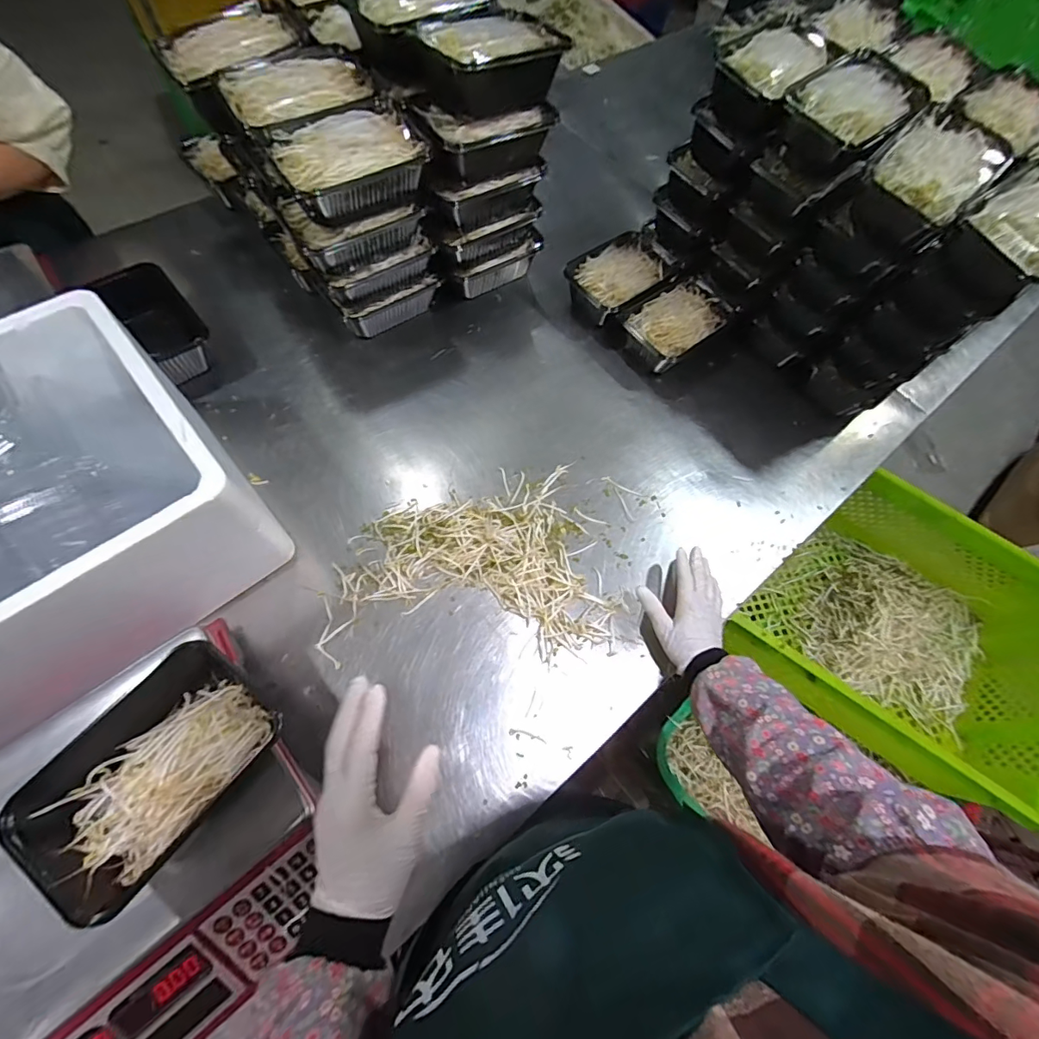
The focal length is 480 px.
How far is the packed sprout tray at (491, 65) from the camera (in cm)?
59.7
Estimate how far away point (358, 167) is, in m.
0.556
